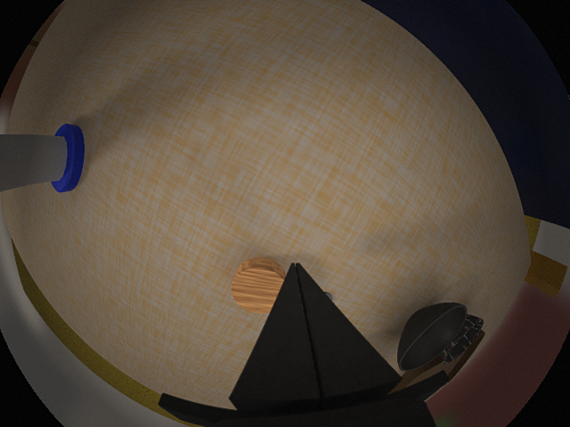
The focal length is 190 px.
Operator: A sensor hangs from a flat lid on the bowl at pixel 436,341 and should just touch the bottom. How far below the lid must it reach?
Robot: 49 millimetres.
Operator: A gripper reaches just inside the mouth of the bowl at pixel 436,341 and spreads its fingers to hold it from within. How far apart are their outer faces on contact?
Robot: 111 millimetres.
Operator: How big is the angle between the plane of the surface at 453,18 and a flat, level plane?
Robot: 90 deg.
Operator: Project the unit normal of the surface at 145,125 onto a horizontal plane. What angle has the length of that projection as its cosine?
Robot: 90 deg.
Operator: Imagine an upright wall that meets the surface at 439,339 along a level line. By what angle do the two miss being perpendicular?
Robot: 60 deg.
